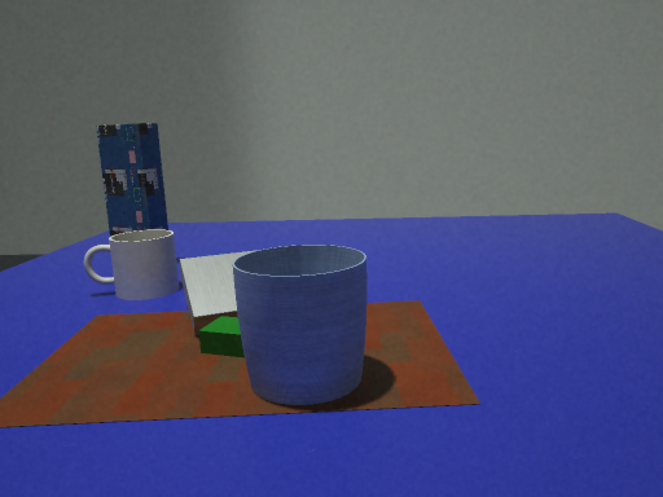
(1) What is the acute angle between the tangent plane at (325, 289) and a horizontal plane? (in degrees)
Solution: 90
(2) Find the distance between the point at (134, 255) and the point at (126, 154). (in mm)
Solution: 211
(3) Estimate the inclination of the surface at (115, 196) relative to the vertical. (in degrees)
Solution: 0
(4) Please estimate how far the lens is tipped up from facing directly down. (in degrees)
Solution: 78
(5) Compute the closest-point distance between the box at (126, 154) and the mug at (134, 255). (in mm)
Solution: 65
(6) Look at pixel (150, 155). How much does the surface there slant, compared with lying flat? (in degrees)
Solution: 90
